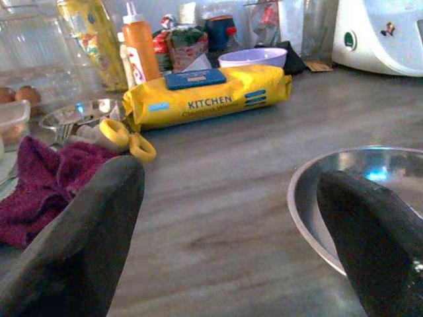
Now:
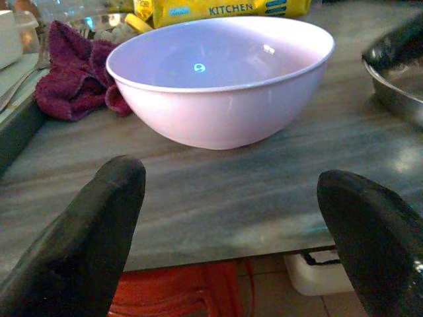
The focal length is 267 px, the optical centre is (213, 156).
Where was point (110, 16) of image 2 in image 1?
[100, 101]
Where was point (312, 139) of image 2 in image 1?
[272, 292]
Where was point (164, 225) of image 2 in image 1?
out of view
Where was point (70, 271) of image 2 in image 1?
on the gripper
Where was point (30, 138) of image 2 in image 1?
out of view
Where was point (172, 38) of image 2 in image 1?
hidden
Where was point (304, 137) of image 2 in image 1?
[264, 286]
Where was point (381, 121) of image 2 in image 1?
hidden
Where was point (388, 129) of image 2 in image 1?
hidden
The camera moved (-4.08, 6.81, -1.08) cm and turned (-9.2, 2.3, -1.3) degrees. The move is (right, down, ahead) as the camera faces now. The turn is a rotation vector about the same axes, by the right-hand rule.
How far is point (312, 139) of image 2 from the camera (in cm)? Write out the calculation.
Match in image 1: (272, 292)
Lens distortion: small
Without the rotation = (272, 292) rotated by (9.2, -2.3, 1.3) degrees = (255, 242)
Parallax in y = 242 − 139 = 103 px
Pixels from centre = 242 − 156 = 86 px
Depth = (focal length × move down − pixels from centre × move ahead) ÷ parallax = (267 × 6.81 − 86 × (-1.08)) ÷ 103 = (1818.27 − (-92.88)) ÷ 103 = 1911.15 ÷ 103 = 18.6 cm
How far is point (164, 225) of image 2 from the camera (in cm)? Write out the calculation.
Match in image 1: out of view, so can't triangulate
Depth ≈ 14.1 cm
